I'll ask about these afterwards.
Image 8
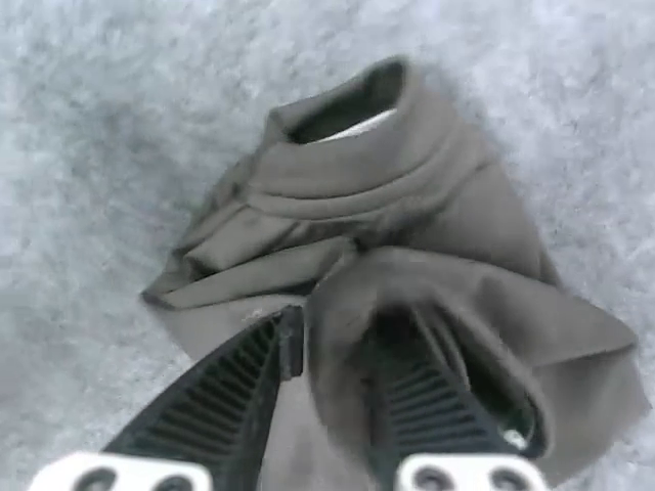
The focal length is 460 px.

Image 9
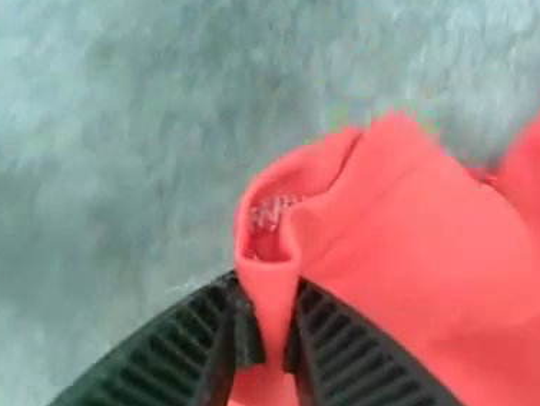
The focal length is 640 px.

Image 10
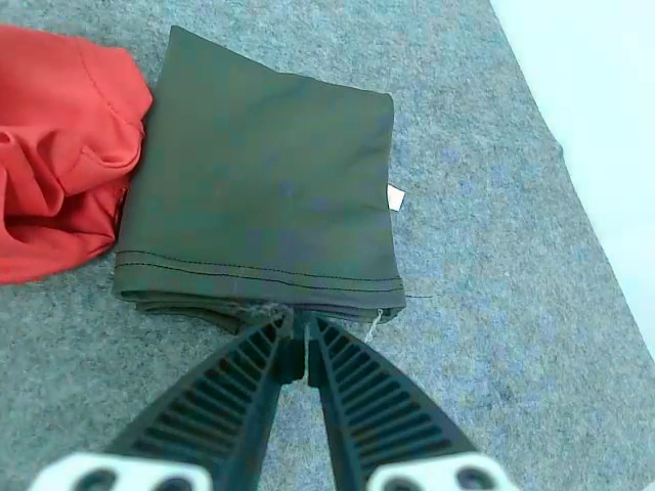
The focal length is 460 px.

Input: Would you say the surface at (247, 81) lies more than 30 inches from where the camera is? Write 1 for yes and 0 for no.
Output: 0
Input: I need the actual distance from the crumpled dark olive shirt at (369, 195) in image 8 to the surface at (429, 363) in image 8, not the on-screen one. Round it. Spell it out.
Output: Two inches.
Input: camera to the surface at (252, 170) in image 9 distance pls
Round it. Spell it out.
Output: Ten inches.
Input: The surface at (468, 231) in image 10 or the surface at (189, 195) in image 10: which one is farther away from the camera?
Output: The surface at (468, 231) in image 10.
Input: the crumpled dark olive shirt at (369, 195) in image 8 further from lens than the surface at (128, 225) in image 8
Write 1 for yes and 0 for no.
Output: 0
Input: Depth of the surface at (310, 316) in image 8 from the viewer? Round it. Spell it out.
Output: Five inches.
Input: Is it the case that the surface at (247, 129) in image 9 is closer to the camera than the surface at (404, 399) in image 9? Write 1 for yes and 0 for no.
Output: 0
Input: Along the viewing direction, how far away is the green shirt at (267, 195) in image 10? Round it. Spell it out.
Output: Ten inches.
